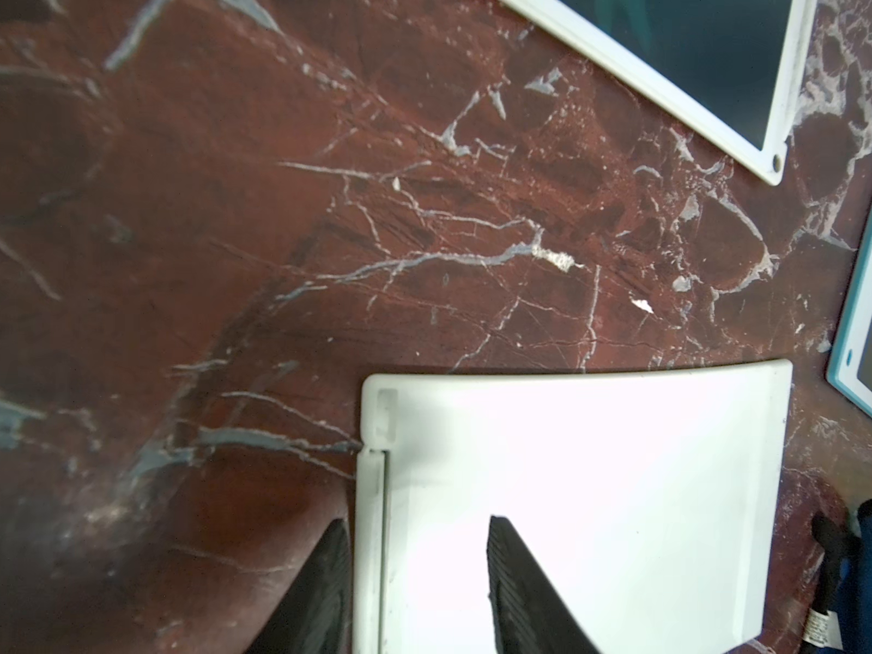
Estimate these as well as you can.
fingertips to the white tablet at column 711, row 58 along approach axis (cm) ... 12.4
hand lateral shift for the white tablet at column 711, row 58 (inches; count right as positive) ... 4.9
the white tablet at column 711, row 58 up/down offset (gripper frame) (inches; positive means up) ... 4.4
